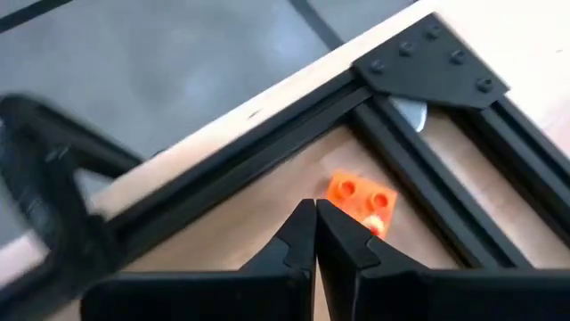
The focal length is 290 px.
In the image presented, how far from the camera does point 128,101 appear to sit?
1101mm

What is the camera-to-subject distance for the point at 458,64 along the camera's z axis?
0.557 feet

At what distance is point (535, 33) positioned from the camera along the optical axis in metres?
0.19

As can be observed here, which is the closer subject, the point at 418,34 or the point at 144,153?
the point at 418,34

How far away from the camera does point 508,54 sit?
7.29 inches

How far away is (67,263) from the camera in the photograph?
0.434 ft

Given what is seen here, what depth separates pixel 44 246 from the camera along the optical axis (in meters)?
0.13

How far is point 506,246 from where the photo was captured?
14.2 centimetres

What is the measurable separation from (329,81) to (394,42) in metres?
0.05

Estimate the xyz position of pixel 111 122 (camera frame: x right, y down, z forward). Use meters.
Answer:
(-0.671, -0.143, 1.075)

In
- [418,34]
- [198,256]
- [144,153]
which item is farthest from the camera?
[144,153]

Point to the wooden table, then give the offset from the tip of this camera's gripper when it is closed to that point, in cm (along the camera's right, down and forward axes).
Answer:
[268, 201], offset (-2.3, 0.3, 4.7)

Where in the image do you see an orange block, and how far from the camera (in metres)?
(361, 198), 0.144 metres

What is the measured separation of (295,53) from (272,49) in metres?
0.09

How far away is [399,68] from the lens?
0.17m

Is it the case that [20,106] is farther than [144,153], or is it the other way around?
[144,153]

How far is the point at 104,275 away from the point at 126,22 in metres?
1.38

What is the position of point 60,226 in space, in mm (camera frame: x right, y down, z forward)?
(-100, 28, 124)

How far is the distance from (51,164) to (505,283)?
15.8 centimetres
